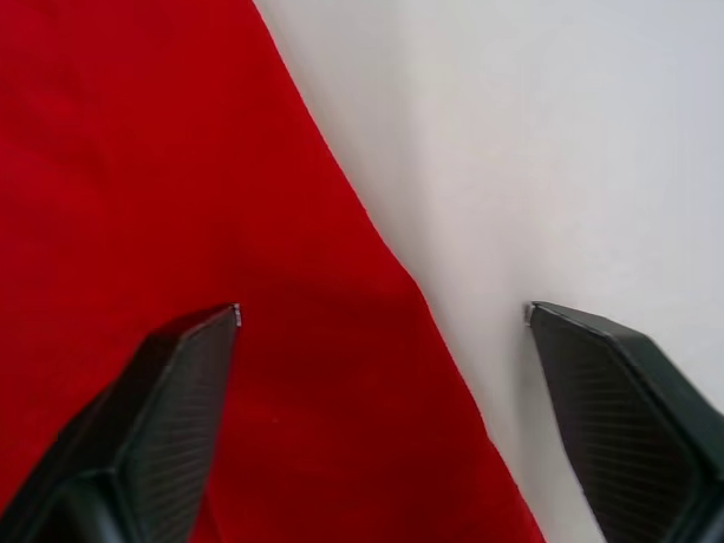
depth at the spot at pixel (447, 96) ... 10.9 cm.
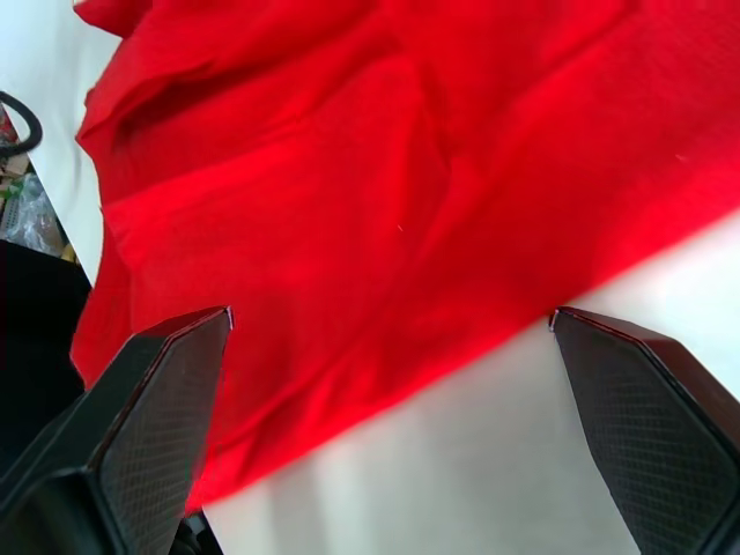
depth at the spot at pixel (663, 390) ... 6.4 cm.
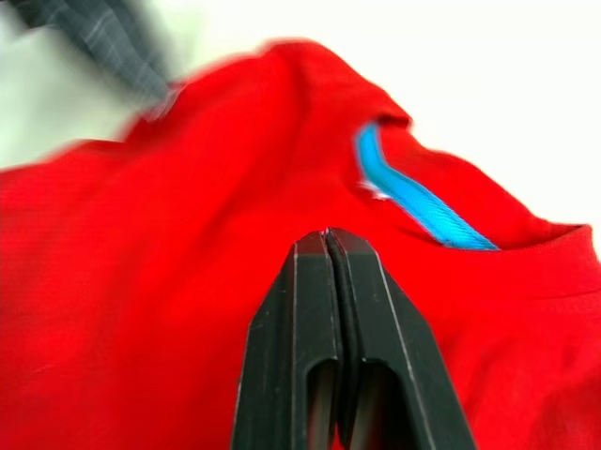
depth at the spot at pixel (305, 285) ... 6.5 cm.
